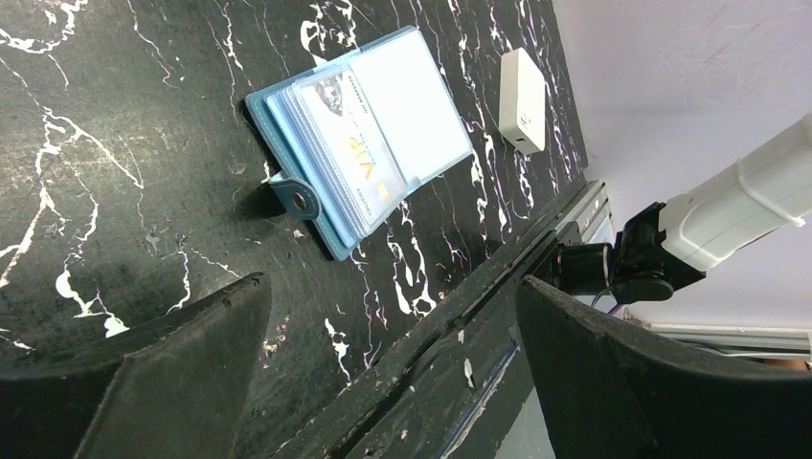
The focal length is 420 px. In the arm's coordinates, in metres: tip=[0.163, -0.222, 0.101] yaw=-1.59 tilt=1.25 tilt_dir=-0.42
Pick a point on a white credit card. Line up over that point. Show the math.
White credit card: at (336, 105)
Where the gripper would land: (253, 290)
Offset right in the image ~ 0.035 m
Offset up in the image ~ 0.109 m
Image right, in the arm's axes = (cos(yaw), sin(yaw)) = (cos(-1.59), sin(-1.59)) = (-0.019, -1.000)
Image up, in the arm's axes = (-sin(yaw), cos(yaw)) = (1.000, -0.019)
Move = offset right * image right + offset up * image up = 0.035 * (-0.019, -1.000) + 0.109 * (1.000, -0.019) = (0.108, -0.037) m
Goal = tip + move = (0.163, -0.222) + (0.108, -0.037) = (0.271, -0.259) m
Distance to move = sqrt(0.108**2 + (-0.037)**2) = 0.114 m
Lined up to begin with (within 0.02 m)? 0.114 >= 0.02, so no
